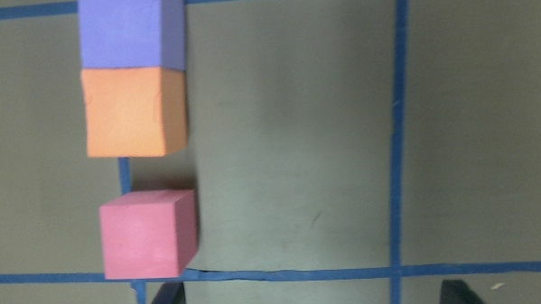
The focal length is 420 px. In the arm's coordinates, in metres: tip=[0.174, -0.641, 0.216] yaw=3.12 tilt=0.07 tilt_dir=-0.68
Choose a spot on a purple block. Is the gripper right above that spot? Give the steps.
Purple block: at (131, 14)
Spot straight below the gripper: (314, 191)
Offset right in the image ≈ -0.121 m
Offset up in the image ≈ 0.134 m
Image right, in the arm's axes = (cos(yaw), sin(yaw)) = (cos(3.12), sin(3.12)) = (-1.000, 0.022)
Image up, in the arm's axes = (-sin(yaw), cos(yaw)) = (-0.022, -1.000)
Move = offset right × image right + offset up × image up = -0.121 × (-1.000, 0.022) + 0.134 × (-0.022, -1.000) = (0.118, -0.137) m
Goal = tip + move = (0.174, -0.641) + (0.118, -0.137) = (0.292, -0.778) m
Distance to move = √(0.118² + (-0.137)²) = 0.181 m
Lined up (within 0.02 m)? 0.181 ≥ 0.02, so no
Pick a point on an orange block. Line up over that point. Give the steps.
Orange block: at (135, 105)
Spot straight below the gripper: (314, 191)
Offset right in the image ≈ -0.125 m
Offset up in the image ≈ 0.074 m
Image right, in the arm's axes = (cos(yaw), sin(yaw)) = (cos(3.12), sin(3.12)) = (-1.000, 0.022)
Image up, in the arm's axes = (-sin(yaw), cos(yaw)) = (-0.022, -1.000)
Move = offset right × image right + offset up × image up = -0.125 × (-1.000, 0.022) + 0.074 × (-0.022, -1.000) = (0.123, -0.077) m
Goal = tip + move = (0.174, -0.641) + (0.123, -0.077) = (0.297, -0.718) m
Distance to move = √(0.123² + (-0.077)²) = 0.145 m
Lined up to begin with (within 0.02 m)? 0.145 ≥ 0.02, so no
